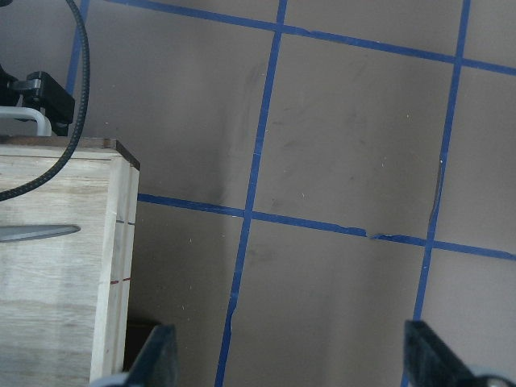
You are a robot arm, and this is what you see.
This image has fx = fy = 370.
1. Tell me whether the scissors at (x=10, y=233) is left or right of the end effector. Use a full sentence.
To bring the tool in line with the scissors at (x=10, y=233), nudge it left.
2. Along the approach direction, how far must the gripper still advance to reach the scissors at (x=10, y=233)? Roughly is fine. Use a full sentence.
For the fingertips to be even with the scissors at (x=10, y=233), the arm must advance 19 cm.
